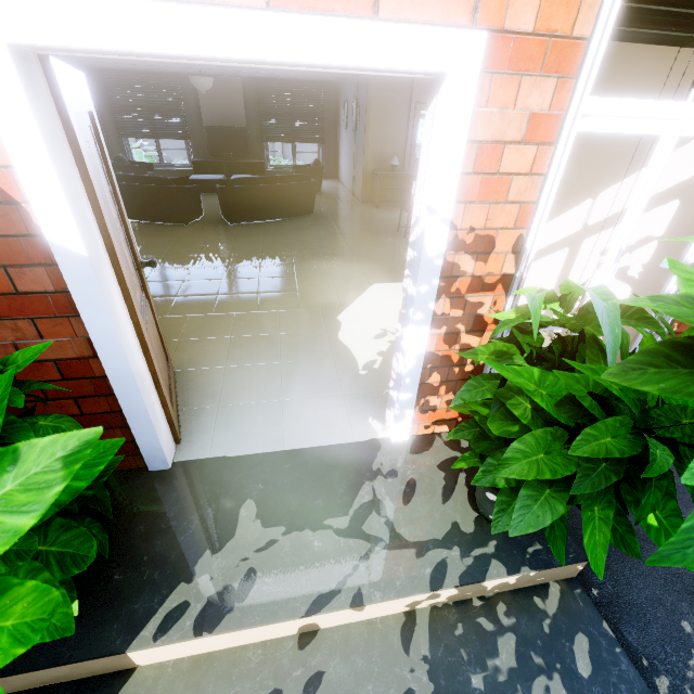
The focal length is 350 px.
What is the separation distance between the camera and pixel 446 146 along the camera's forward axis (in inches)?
58.7

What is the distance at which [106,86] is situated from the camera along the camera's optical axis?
10.1 m

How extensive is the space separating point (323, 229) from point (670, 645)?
6.94 meters

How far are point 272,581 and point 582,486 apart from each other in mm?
1486

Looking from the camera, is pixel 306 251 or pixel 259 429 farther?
pixel 306 251

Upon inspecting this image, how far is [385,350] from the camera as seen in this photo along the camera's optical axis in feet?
11.5

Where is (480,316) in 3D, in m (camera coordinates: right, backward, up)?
(0.80, -2.08, 0.18)

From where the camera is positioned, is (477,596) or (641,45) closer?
(477,596)

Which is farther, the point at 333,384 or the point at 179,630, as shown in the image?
the point at 333,384

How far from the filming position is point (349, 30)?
4.02ft

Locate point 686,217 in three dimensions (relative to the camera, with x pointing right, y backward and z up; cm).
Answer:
(243, -248, 92)

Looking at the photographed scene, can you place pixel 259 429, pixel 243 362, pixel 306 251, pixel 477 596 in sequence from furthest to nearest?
pixel 306 251, pixel 243 362, pixel 259 429, pixel 477 596

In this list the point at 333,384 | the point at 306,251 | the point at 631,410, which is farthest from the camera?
the point at 306,251

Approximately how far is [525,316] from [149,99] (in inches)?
524

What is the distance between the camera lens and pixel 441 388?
7.74 feet

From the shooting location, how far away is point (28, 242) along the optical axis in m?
1.44

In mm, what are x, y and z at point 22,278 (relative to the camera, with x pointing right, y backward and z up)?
(-1418, -1515, 301)

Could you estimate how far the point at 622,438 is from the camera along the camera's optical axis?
1.08 meters

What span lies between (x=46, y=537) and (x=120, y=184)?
727 cm

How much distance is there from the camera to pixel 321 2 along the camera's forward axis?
1.20m

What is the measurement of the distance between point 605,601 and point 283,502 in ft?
6.48

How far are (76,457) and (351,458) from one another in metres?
1.89

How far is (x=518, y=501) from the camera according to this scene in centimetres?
124
